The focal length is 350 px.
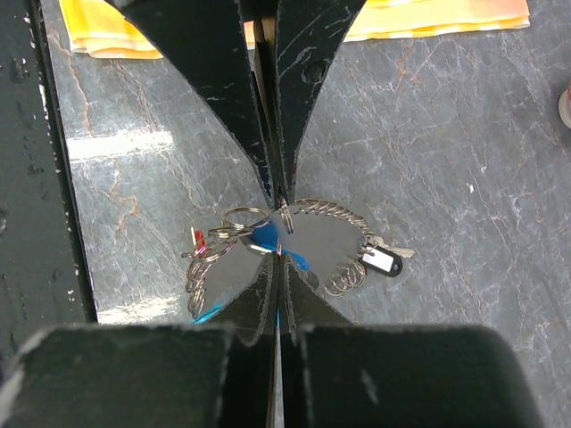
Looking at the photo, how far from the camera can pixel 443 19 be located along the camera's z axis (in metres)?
0.341

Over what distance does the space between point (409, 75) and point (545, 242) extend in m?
0.228

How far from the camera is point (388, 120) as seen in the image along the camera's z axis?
0.326 meters

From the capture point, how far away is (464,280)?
337 mm

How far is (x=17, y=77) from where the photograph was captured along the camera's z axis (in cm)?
25.2

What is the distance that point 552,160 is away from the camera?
0.372m

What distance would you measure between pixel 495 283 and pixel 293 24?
1.175 ft

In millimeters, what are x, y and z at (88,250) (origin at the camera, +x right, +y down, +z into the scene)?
(-146, 26, 258)

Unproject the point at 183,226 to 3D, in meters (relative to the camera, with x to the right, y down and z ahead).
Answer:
(-0.079, 0.009, 0.276)

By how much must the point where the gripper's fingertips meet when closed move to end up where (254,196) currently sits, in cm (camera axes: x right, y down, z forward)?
(-2.2, -3.6, 14.2)

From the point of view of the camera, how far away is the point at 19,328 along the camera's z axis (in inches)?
9.60

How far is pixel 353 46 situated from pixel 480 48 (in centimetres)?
14.4

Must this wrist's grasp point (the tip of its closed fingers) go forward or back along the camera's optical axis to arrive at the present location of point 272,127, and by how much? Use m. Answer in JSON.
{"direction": "back", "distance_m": 0.025}

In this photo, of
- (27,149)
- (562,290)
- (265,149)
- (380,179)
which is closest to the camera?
(265,149)

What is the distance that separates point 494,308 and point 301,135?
0.323 m

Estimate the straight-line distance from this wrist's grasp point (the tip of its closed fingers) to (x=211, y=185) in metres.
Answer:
0.152

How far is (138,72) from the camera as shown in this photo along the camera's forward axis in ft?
0.897

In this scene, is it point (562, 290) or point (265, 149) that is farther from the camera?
point (562, 290)

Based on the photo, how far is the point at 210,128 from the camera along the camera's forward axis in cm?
28.5

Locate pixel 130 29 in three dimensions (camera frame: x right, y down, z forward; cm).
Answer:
(-11.9, -14.4, 26.8)

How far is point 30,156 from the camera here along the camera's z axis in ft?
0.824

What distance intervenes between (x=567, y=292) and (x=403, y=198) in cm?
21.9

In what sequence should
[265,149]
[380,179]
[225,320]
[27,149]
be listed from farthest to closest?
[380,179] > [27,149] > [265,149] > [225,320]

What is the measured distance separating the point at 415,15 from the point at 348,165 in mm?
164

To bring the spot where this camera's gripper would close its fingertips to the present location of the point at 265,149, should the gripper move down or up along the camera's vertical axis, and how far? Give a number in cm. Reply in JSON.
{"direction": "up", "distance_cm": 4.5}

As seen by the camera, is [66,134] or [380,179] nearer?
[66,134]
